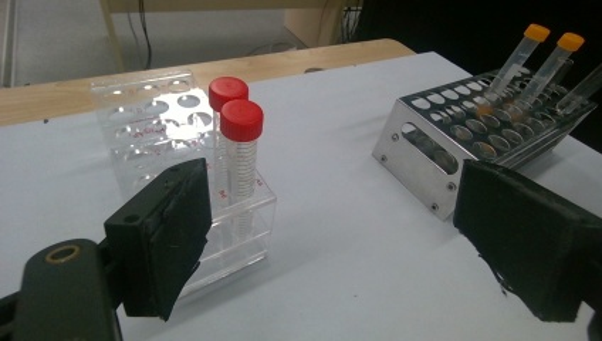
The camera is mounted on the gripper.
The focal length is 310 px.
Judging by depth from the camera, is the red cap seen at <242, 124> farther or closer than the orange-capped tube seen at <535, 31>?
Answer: closer
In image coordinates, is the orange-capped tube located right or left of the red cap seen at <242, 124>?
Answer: right
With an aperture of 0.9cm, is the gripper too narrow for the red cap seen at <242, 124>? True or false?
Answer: True
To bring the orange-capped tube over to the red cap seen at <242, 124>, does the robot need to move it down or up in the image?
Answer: down
